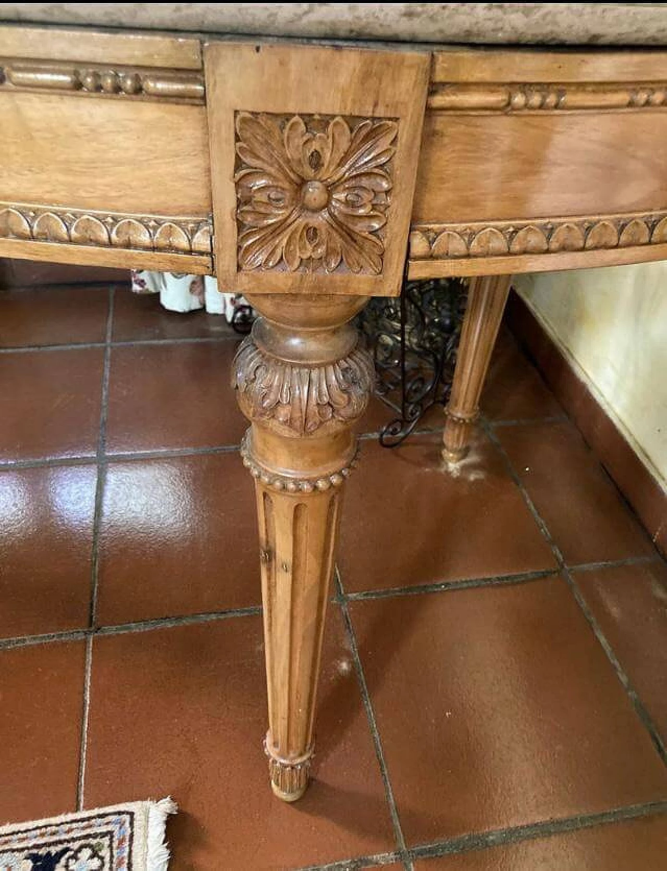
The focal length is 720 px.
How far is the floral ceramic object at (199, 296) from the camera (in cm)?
156.1
